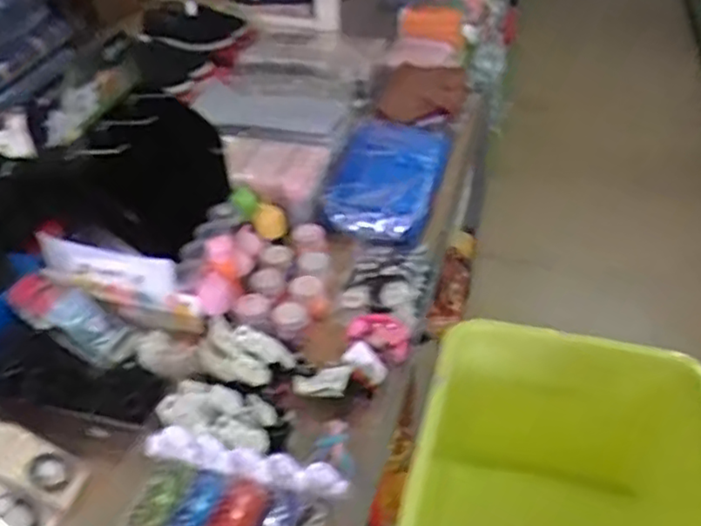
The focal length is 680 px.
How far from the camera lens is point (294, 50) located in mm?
2149

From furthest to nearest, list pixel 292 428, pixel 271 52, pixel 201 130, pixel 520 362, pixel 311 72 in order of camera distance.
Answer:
pixel 271 52, pixel 311 72, pixel 201 130, pixel 520 362, pixel 292 428

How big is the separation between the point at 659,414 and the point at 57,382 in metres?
0.987

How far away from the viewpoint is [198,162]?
4.387ft

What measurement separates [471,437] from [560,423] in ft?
0.520

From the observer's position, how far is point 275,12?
81.52 inches

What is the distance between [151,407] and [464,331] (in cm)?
50.2

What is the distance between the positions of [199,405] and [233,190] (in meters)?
0.503

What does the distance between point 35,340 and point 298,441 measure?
44.7 cm

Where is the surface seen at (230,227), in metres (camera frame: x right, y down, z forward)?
(-0.221, -0.065, 1.248)

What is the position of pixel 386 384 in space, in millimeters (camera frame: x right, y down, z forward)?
(56, 191, 1061)

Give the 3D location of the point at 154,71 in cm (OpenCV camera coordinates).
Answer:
(-55.2, -53.9, 192.0)

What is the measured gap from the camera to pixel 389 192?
4.568ft

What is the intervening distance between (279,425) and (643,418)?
63.0cm

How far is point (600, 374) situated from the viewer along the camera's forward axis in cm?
112.1

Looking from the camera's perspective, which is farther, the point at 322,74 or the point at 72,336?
the point at 322,74

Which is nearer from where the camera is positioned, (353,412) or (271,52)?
(353,412)

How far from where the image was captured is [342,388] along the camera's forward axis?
39.89 inches

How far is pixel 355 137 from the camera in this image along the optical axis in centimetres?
158.9

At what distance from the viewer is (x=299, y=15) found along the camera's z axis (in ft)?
6.813

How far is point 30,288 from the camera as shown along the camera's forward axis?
3.800 ft

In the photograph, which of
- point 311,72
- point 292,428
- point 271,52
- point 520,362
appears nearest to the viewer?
point 292,428
